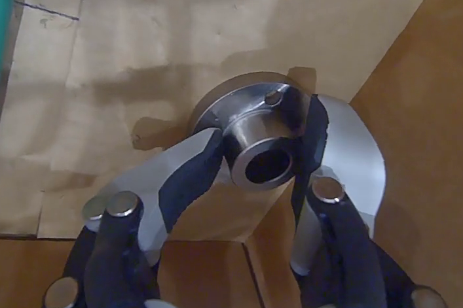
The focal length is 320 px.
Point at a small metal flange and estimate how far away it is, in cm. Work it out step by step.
Pixel: (259, 112)
Edges: (222, 83), (293, 164)
Apparent span = √((293 − 222)² + (164 − 83)²) = 108 px
Real span ≈ 4.0 cm
Distance = focal length × real span ÷ apparent span = 320 × 4.0 ÷ 108 = 11.9 cm
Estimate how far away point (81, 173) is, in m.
0.127
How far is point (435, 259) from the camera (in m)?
0.099
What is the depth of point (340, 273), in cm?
6.9
